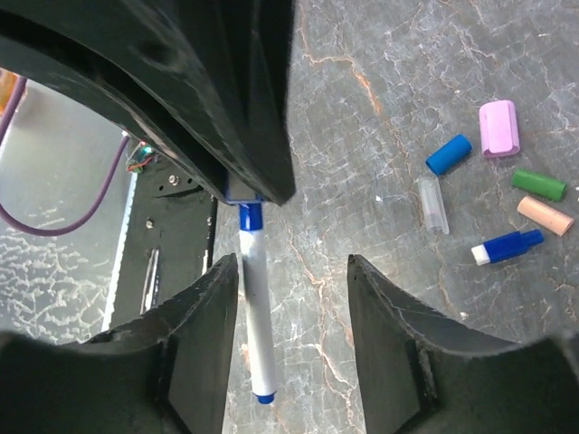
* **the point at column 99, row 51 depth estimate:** 76 mm
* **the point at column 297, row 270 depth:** 321 mm
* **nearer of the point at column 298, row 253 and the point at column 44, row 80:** the point at column 44, row 80
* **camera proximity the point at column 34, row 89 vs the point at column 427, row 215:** the point at column 427, row 215
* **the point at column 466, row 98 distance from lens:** 302 mm
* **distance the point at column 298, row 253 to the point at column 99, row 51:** 261 mm
